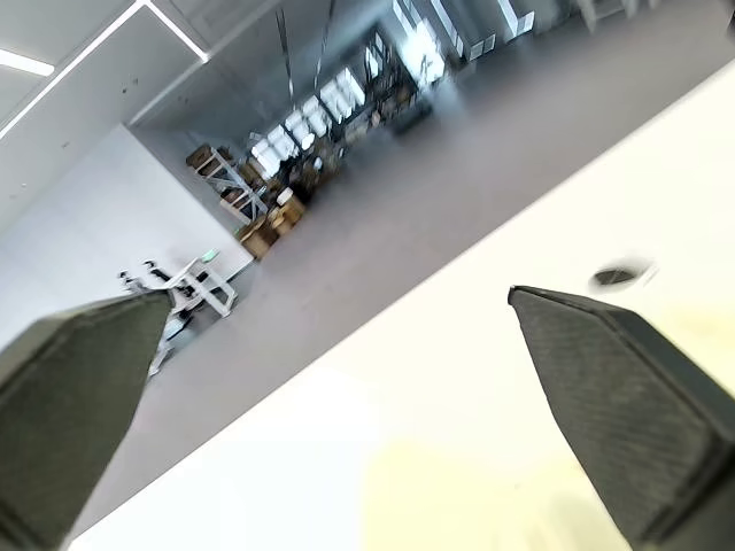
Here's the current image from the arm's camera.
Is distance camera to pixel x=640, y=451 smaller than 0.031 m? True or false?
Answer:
false
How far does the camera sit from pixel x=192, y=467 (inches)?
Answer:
around 17.9 in
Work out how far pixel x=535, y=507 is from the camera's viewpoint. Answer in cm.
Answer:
around 17.6 cm
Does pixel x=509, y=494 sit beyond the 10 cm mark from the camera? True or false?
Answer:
true
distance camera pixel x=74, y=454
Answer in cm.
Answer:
around 6.0 cm
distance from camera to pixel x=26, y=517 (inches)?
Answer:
around 2.0 in
